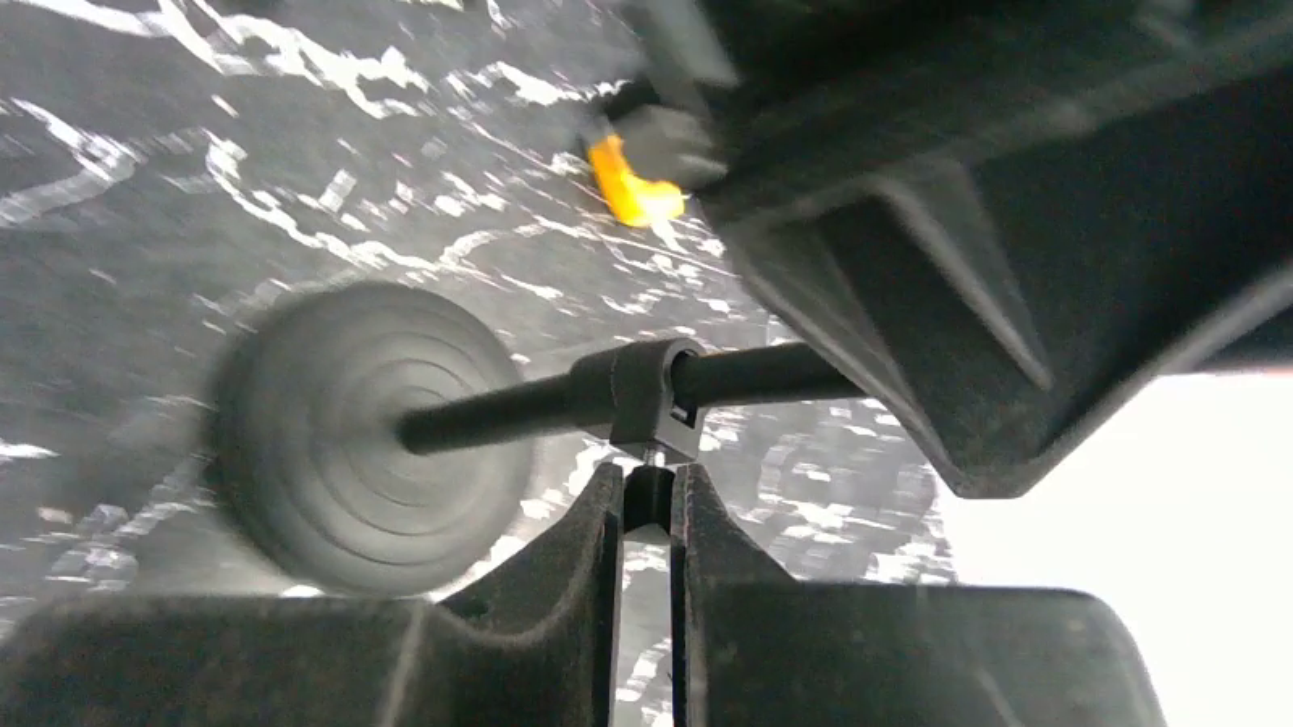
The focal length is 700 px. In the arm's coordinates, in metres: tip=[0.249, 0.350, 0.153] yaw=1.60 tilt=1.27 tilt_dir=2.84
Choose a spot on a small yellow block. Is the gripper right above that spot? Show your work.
Small yellow block: pixel (644, 201)
Spot straight below the gripper: (649, 477)
Error right in the picture ≈ 0.113 m
Error up in the picture ≈ 0.161 m
Picture right, in the arm's axes = (cos(yaw), sin(yaw)) = (cos(1.60), sin(1.60)) = (-0.029, 1.000)
Picture up, in the arm's axes = (-sin(yaw), cos(yaw)) = (-1.000, -0.029)
Move = error right × picture right + error up × picture up = 0.113 × (-0.029, 1.000) + 0.161 × (-1.000, -0.029) = (-0.164, 0.108) m
New position = tip + move = (0.249, 0.350) + (-0.164, 0.108) = (0.085, 0.458) m
Distance to move = √((-0.164)² + 0.108²) = 0.196 m
Lined up (within 0.02 m)? 0.196 ≥ 0.02, so no
